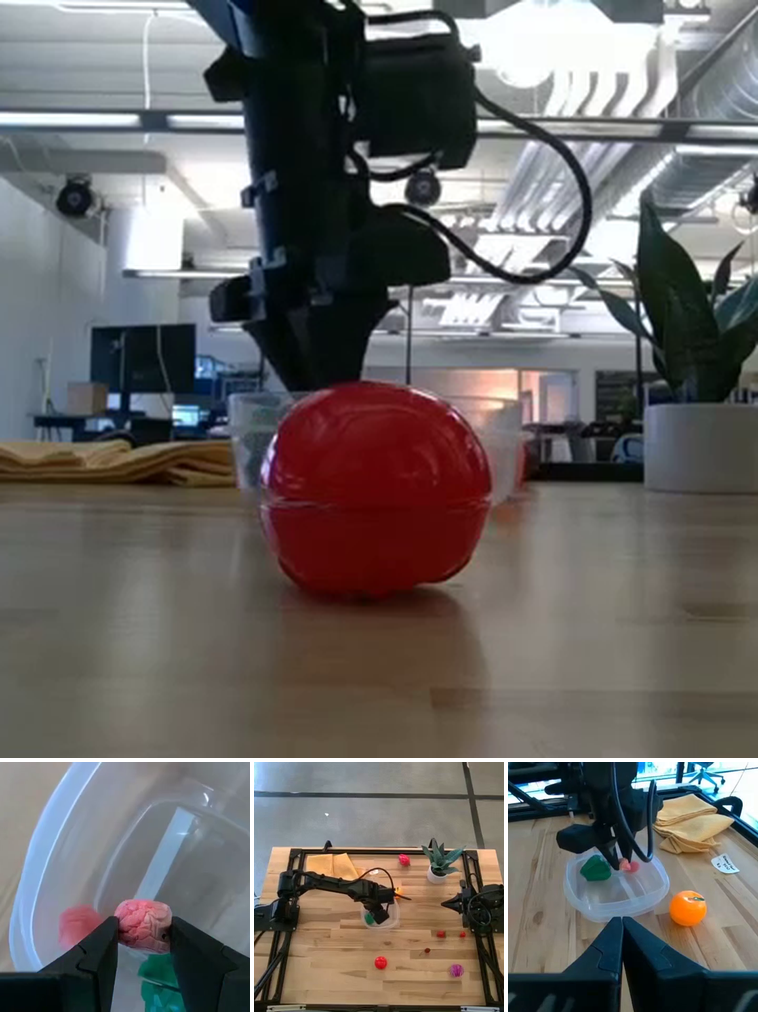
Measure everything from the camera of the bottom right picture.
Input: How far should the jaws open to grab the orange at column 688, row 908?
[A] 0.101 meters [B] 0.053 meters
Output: [B]
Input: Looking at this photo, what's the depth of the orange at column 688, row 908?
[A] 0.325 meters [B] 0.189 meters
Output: [A]
